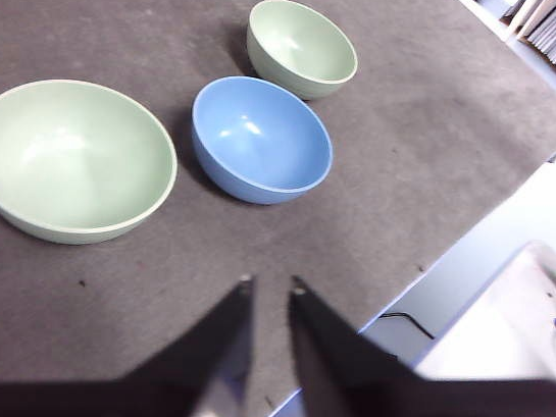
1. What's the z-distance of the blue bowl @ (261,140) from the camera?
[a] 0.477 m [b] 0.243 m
a
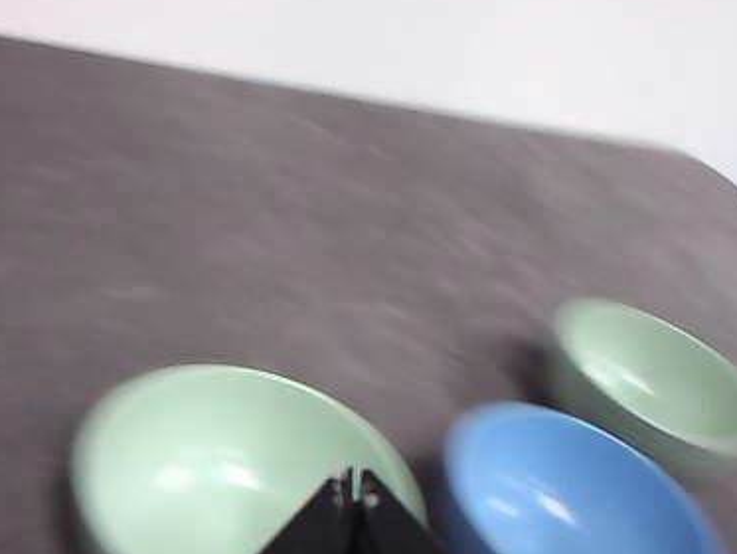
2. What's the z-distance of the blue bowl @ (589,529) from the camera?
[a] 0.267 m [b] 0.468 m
b
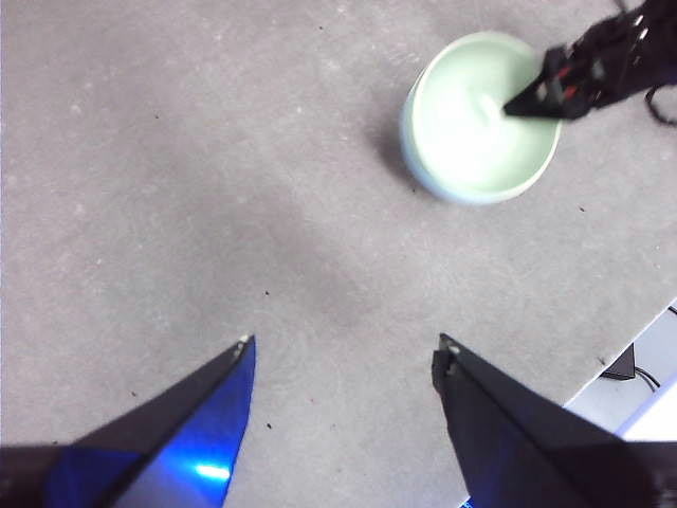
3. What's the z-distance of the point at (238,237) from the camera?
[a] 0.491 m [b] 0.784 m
a
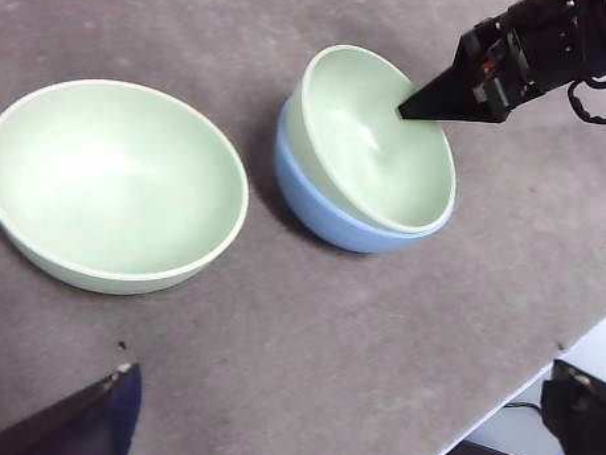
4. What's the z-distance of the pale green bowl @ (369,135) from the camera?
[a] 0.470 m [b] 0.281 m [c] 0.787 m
a
